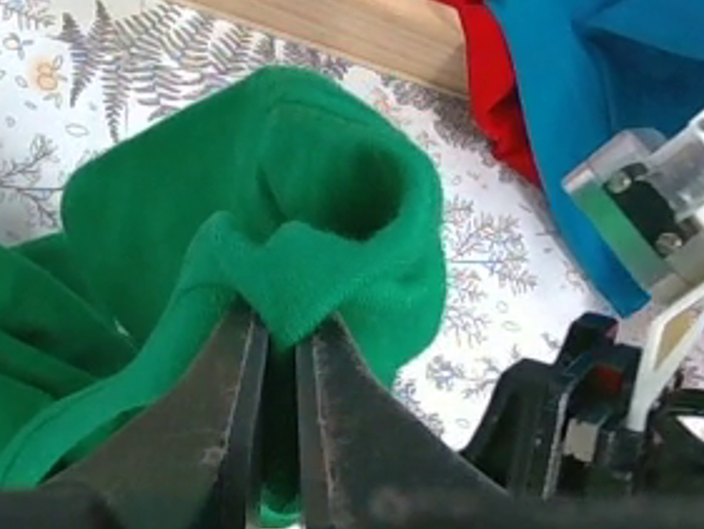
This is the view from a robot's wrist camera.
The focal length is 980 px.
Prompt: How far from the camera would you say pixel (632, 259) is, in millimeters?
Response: Somewhere near 243 millimeters.

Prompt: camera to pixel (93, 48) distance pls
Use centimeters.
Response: Roughly 46.0 centimeters.

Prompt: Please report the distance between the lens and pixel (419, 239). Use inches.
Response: It's about 5.8 inches away.

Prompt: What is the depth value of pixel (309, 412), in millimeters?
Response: 103 millimeters from the camera.

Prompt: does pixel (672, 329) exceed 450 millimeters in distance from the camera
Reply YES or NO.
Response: NO

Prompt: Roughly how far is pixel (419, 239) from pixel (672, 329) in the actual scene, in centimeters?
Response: It comes to 12.1 centimeters.

